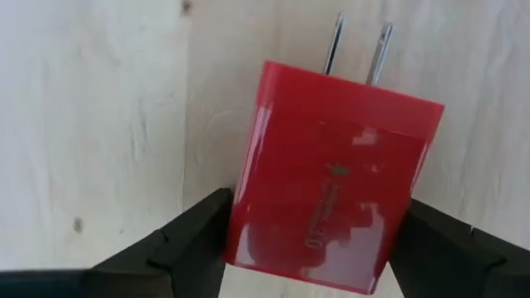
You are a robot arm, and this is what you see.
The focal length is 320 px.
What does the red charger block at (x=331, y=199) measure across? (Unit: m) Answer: 0.044m
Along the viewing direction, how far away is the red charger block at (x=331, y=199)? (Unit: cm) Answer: 8.3cm
